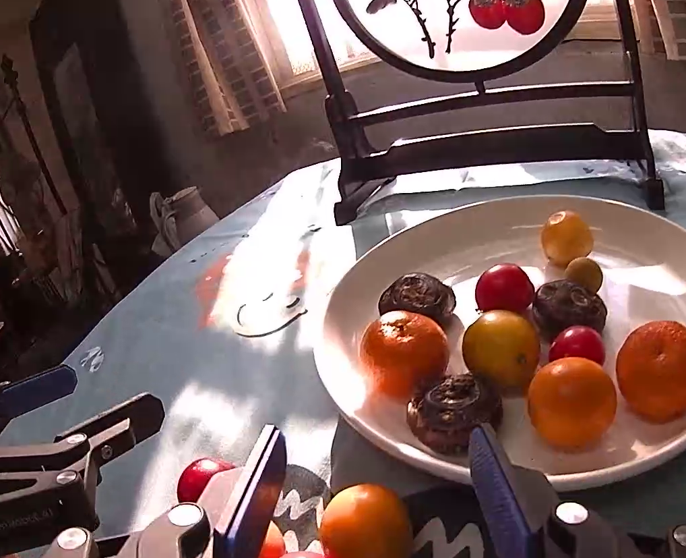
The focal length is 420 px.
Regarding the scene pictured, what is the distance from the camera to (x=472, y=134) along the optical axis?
43.4 cm

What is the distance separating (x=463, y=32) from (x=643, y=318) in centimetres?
34.1

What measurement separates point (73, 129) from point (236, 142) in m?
0.848

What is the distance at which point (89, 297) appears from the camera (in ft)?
5.713

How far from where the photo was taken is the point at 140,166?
1.486 m

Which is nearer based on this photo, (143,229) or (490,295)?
(490,295)

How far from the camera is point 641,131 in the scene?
0.316 m

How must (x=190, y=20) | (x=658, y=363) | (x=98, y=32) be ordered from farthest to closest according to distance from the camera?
(x=98, y=32)
(x=190, y=20)
(x=658, y=363)

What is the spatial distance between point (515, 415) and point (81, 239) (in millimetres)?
2033

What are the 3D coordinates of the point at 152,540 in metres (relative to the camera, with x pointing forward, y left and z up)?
(0.062, 0.039, -0.049)

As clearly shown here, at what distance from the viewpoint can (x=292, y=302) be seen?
0.355 metres

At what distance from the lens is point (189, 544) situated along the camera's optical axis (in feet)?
0.215

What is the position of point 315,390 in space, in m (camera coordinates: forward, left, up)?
(0.250, 0.017, -0.068)

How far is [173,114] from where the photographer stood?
142.2cm

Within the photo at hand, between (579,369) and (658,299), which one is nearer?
(579,369)

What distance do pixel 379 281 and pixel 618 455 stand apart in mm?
198

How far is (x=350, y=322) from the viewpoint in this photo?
0.855 feet

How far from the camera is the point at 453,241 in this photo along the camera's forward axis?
12.48 inches

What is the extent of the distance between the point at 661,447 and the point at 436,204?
0.341m

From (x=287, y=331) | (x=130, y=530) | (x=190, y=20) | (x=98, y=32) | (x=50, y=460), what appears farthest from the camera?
(x=98, y=32)

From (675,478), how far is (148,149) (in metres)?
1.767

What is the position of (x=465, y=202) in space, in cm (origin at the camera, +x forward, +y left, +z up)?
(41.3, -12.5, 8.1)

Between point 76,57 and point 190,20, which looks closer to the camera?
point 190,20
